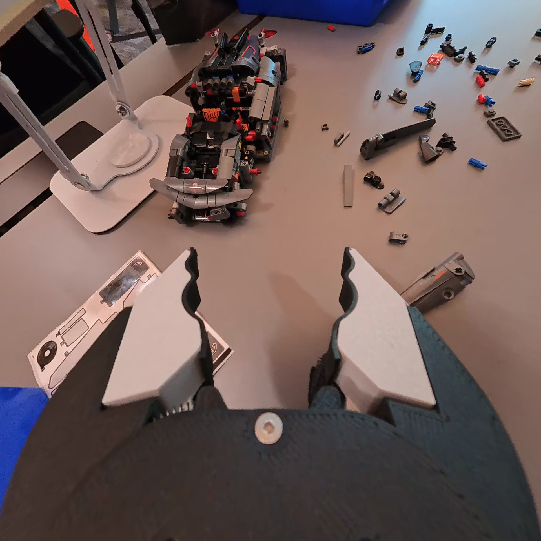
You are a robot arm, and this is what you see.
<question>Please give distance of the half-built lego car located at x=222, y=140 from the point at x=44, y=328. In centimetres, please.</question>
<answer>27.5</answer>
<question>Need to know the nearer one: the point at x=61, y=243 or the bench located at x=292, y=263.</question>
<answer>bench located at x=292, y=263</answer>
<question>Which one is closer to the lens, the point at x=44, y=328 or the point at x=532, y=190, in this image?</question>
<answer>point at x=532, y=190</answer>
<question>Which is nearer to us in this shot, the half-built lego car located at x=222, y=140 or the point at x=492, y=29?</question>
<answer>half-built lego car located at x=222, y=140</answer>
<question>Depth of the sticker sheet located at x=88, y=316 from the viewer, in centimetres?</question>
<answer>23.6</answer>
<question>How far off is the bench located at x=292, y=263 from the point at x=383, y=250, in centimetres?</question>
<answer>8.5</answer>
